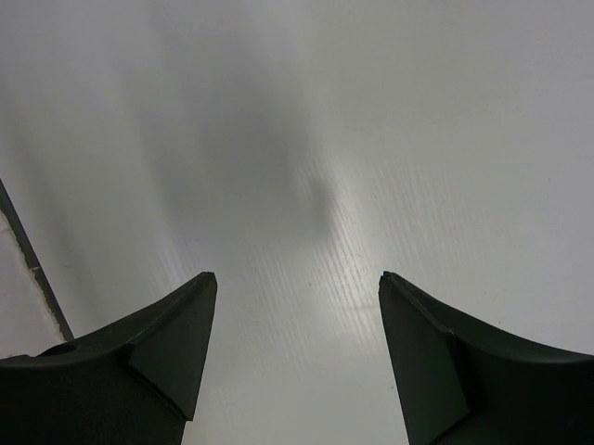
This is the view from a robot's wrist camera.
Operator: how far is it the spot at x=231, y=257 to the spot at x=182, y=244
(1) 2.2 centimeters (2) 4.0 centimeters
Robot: (2)
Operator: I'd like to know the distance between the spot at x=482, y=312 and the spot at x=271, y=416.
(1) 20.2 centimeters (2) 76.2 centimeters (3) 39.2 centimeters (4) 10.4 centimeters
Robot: (1)
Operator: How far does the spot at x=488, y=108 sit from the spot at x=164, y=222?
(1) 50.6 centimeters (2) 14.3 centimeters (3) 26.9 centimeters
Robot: (3)
